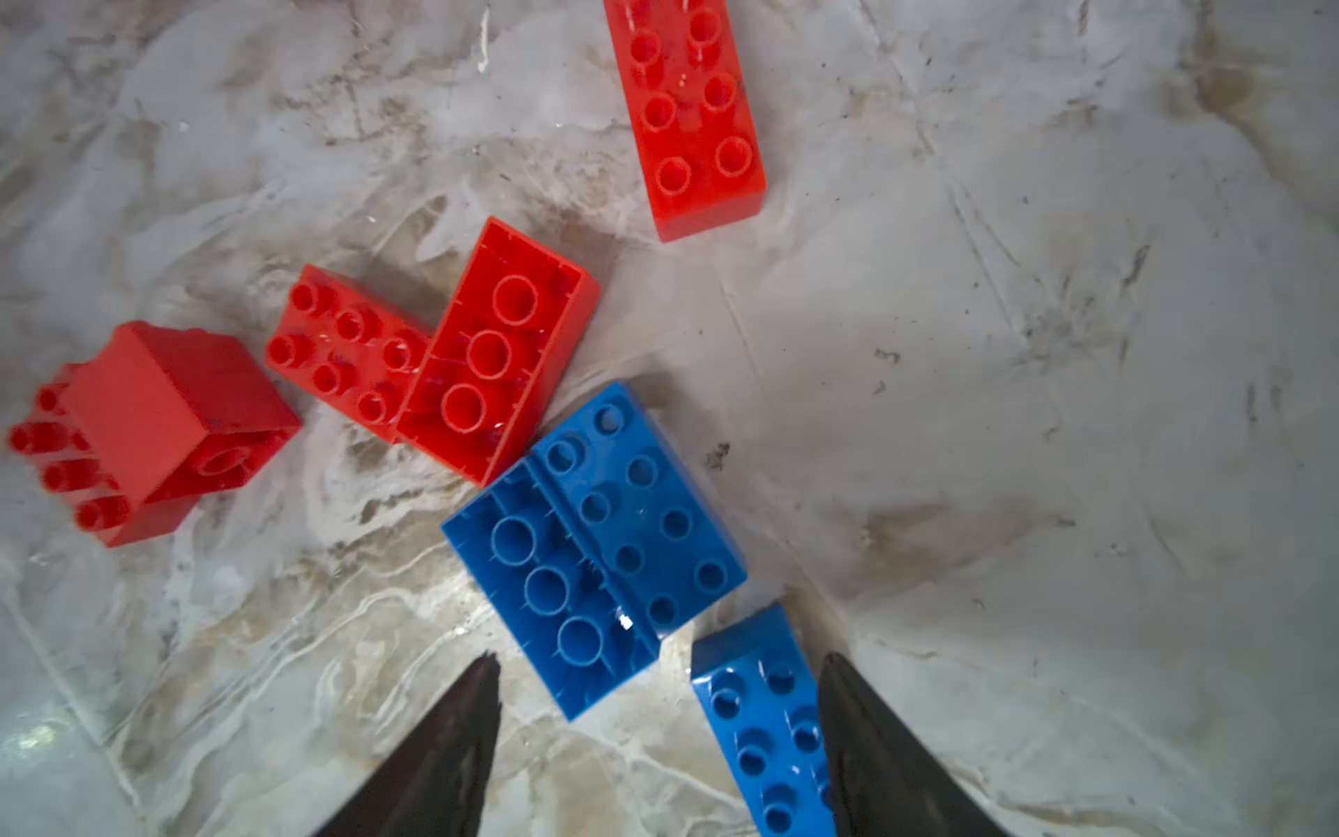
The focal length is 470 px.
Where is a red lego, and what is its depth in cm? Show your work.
Location: (676, 54)
Endpoints: (631, 122), (744, 95)
Apparent size = sqrt((744 - 631)^2 + (122 - 95)^2) = 116 px
Real size ≈ 3.1 cm
Distance from the camera = focal length * real size / apparent size = 470 * 3.1 / 116 = 12.6 cm
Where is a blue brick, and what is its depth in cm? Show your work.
Location: (653, 533)
Endpoints: (573, 415), (702, 610)
Apparent size = sqrt((702 - 573)^2 + (610 - 415)^2) = 234 px
Real size ≈ 6.3 cm
Distance from the camera = focal length * real size / apparent size = 470 * 6.3 / 234 = 12.7 cm
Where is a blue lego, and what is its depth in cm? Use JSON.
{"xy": [755, 687], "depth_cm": 13.2}
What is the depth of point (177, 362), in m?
0.137
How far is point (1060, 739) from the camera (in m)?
0.141
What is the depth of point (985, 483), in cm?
14.0
